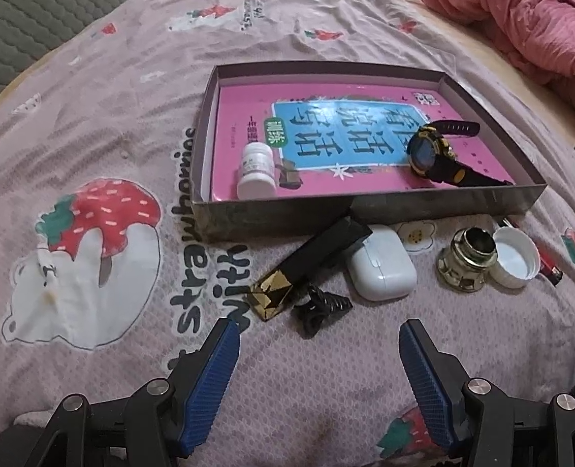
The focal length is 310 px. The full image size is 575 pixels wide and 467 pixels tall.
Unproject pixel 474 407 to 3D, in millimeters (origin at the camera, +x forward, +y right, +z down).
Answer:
(61, 47, 45)

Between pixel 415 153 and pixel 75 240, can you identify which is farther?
pixel 415 153

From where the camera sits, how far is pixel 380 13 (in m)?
0.640

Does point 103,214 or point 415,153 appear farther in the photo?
point 415,153

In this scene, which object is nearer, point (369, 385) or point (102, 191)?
point (369, 385)

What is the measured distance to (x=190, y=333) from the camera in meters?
0.172

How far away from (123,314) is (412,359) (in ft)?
0.552

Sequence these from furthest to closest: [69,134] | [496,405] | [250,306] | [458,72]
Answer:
[458,72]
[69,134]
[250,306]
[496,405]

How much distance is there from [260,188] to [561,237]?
0.931ft

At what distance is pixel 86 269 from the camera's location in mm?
189

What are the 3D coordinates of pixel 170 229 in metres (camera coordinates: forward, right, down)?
(0.213, -0.084, -0.003)

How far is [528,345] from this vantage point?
0.554ft

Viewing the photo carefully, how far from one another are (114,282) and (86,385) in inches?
2.82

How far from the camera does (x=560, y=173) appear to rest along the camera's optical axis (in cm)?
29.2

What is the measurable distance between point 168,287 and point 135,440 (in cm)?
13.9

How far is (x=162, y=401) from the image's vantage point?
71 mm

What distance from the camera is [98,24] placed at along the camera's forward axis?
0.531 m

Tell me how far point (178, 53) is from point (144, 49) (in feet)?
0.254

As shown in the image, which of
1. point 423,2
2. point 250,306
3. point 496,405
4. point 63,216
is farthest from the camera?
point 423,2

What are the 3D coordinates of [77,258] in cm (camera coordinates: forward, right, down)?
(19.3, -15.5, 1.7)

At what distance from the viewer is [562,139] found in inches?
14.31

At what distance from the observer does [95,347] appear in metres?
0.163

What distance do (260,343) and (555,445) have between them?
0.156 m
